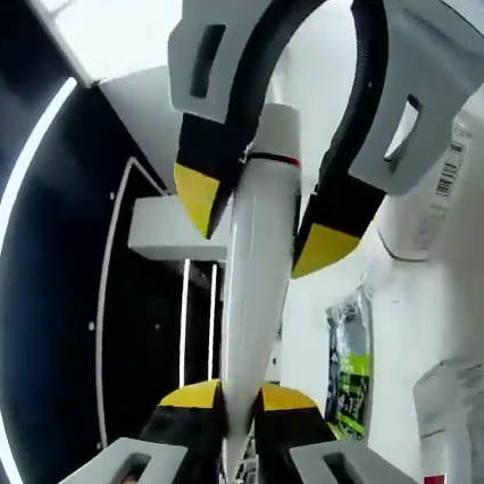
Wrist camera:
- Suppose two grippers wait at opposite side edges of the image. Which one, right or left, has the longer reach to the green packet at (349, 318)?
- left
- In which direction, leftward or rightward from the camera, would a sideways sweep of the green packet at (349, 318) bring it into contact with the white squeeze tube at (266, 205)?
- leftward
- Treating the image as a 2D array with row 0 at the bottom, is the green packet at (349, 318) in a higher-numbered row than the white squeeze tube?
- no
